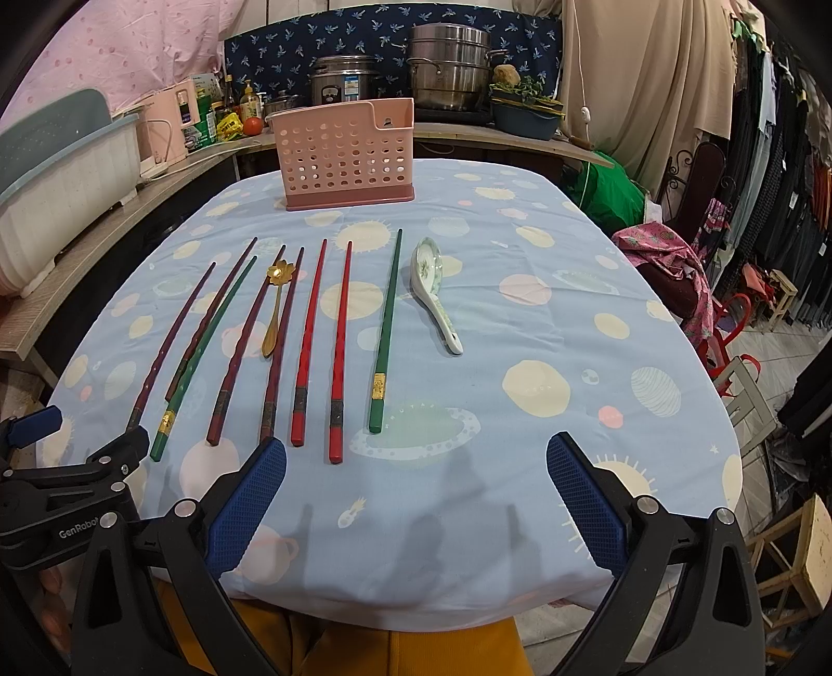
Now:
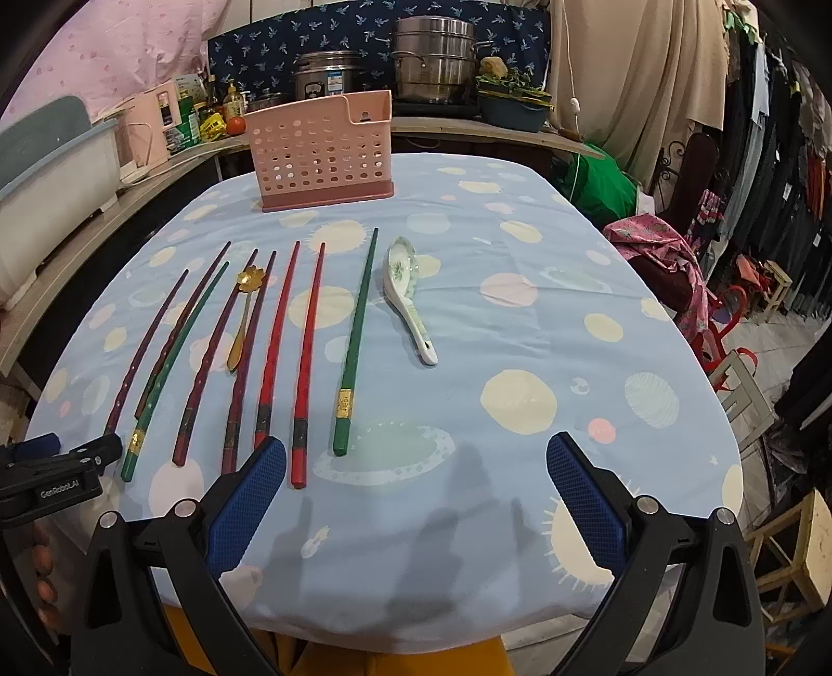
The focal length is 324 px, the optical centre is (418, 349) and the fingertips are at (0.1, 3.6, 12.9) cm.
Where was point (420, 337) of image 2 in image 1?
[447, 329]
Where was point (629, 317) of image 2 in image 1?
[635, 317]
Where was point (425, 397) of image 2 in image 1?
[452, 382]
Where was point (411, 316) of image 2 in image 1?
[438, 310]
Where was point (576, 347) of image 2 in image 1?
[587, 342]
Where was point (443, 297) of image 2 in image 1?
[466, 294]
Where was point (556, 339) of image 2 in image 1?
[568, 335]
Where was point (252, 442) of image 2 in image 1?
[289, 422]
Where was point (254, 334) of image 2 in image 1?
[287, 323]
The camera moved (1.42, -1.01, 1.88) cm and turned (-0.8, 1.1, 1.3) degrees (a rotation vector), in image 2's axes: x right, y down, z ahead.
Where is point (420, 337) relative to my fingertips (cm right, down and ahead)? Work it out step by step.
Same point in image 1: (447, 329)
Lens distortion: small
Without the rotation = (447, 329) rotated by (0.8, -1.1, -1.3) degrees = (440, 324)
Shift in x = 440 - 420 = 20 px
Pixels from centre = 440 - 418 = 22 px
Depth = (focal length * move right - pixels from centre * move ahead) / shift = (324 * 1.42 - 22 * 1.88) / 20 = (460.08 - 41.36) / 20 = 418.72 / 20 = 20.9 cm
Right of the camera = (x - centre x) * depth / focal length = (420 - 418) * 20.9 / 324 = 0.1 cm
Down from the camera = (y - centre y) * depth / focal length = (337 - 349) * 20.9 / 324 = -0.8 cm
From the fingertips = (right, down, depth) - fingertips = (0.1, -0.8, 20.9) - (0.1, 3.6, 12.9) = (0.0, -4.4, 8.0) cm
If I closed now, would that point be between the fingertips? no
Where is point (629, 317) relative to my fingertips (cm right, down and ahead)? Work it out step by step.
Same point in image 1: (635, 317)
Lens distortion: too large to triangulate
Depth by eye: about 24.1 cm
Right of the camera: about 18.7 cm
Down from the camera: about -2.8 cm
From the fingertips = (right, down, depth) - fingertips = (18.7, -2.8, 24.1) - (0.1, 3.6, 12.9) = (18.6, -6.4, 11.2) cm
If I closed now, would that point be between the fingertips? no
